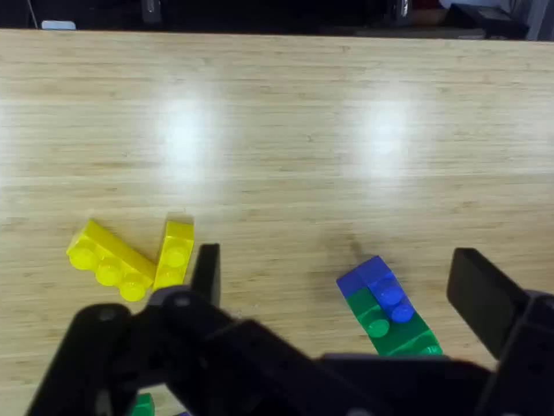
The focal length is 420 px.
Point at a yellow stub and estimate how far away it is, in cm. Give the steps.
Pixel: (100, 253)
Endpoints: (98, 282), (124, 243)
Size in pixels = √((124 − 98)² + (282 − 243)²) = 47 px
Physical size ≈ 5.2 cm
Depth = focal length × physical size / size in pixels = 420 × 5.2 / 47 = 46.5 cm
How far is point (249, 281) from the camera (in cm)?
54.3
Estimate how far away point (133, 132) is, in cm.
44.4
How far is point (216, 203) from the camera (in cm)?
49.2
